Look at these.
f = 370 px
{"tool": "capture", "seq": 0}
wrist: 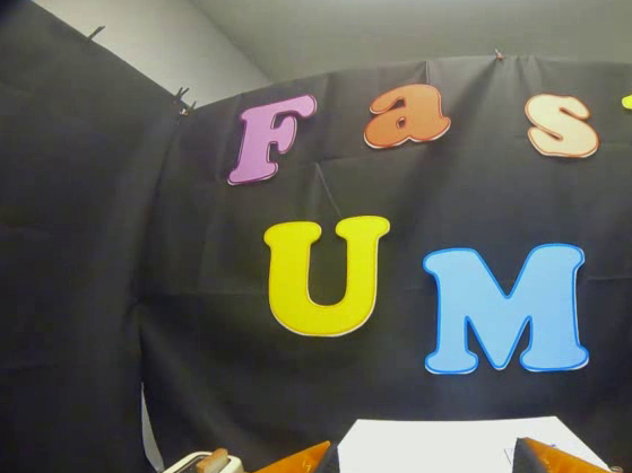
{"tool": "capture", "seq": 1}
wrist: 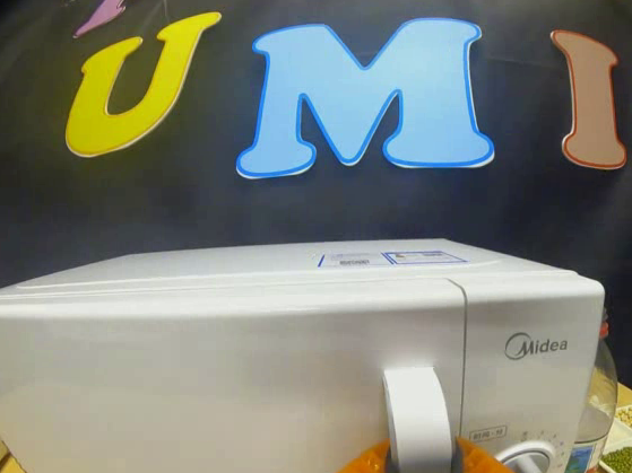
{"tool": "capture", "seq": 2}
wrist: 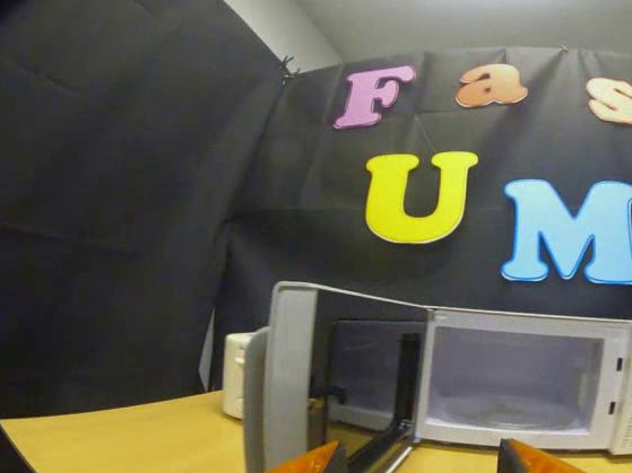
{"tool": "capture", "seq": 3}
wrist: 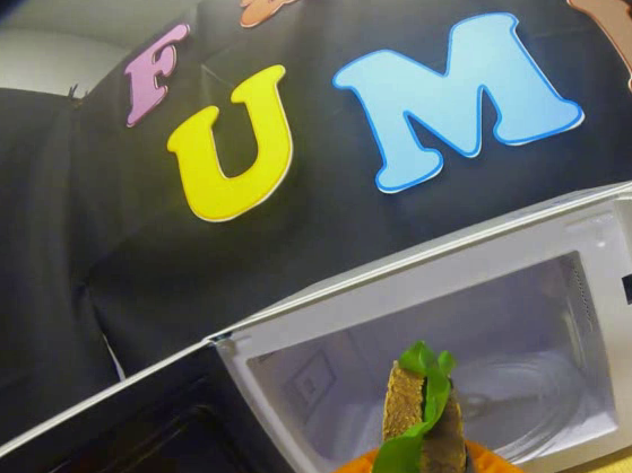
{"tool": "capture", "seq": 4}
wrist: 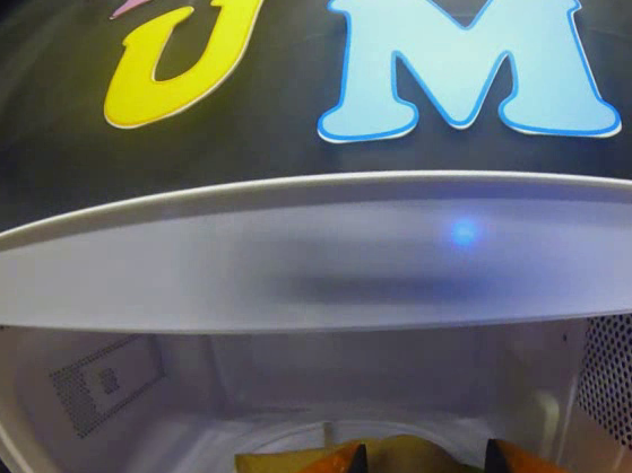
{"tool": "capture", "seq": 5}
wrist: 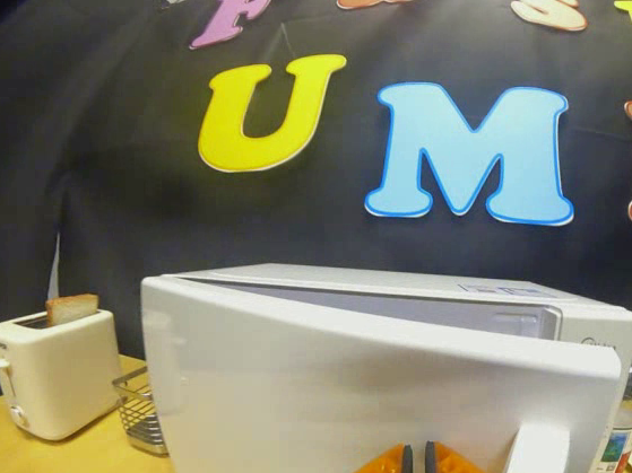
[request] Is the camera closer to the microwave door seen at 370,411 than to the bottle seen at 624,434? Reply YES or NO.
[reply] YES.
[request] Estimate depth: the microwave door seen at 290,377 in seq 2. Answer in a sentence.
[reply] In camera coordinates, the microwave door seen at 290,377 in seq 2 has a depth of 19.5 centimeters.
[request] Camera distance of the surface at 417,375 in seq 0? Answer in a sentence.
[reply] Along the camera's viewing axis, the surface at 417,375 in seq 0 is 68.9 centimeters out.
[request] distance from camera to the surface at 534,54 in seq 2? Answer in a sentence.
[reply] The surface at 534,54 in seq 2 is at a depth of 101.3 centimeters.
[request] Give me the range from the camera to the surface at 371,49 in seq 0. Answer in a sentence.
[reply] The surface at 371,49 in seq 0 lies at roughly 223.5 centimeters from the camera.
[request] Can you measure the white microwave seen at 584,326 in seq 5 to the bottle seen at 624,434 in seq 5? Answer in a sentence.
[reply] The distance from the white microwave seen at 584,326 in seq 5 to the bottle seen at 624,434 in seq 5 is 15.2 centimeters.
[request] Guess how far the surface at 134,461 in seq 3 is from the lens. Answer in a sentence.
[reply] The camera sees the surface at 134,461 in seq 3 at a depth of 15.7 centimeters.
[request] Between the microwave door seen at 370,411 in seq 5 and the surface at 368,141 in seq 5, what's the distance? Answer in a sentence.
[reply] The segment joining the microwave door seen at 370,411 in seq 5 and the surface at 368,141 in seq 5 has a length of 56.4 centimeters.
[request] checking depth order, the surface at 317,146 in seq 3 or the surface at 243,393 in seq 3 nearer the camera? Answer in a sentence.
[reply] Of the surface at 317,146 in seq 3 and the surface at 243,393 in seq 3, nearest the camera position is the surface at 243,393 in seq 3.
